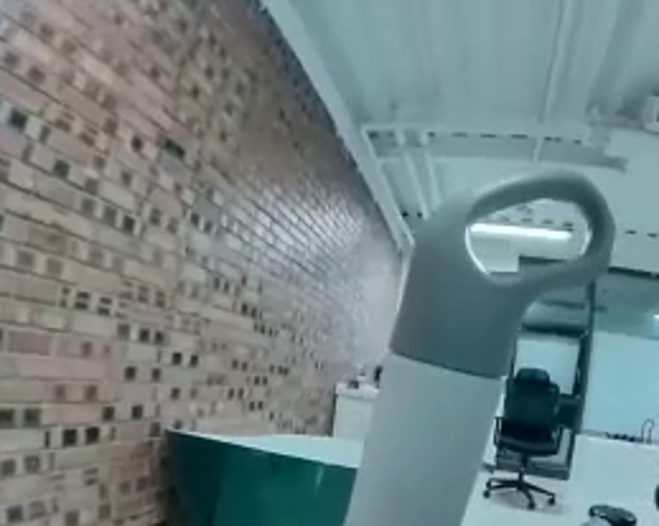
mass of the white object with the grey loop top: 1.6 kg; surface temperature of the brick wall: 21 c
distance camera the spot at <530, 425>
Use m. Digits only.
3.26

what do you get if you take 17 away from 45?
45 minus 17 is 28.

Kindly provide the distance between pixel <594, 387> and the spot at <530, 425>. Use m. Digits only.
1.57

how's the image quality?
it's rather soft and blurry, with a cool greenish tint over much of the room.

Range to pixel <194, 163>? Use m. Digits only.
1.40

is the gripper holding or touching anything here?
no gripper fingers are clearly visible, so i can't tell if it's holding the white and grey thing with the loop on top.

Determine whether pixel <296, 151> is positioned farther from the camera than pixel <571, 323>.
no

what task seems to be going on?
not clear from this photo

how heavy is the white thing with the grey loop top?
it has a mass of 1.6 kg.

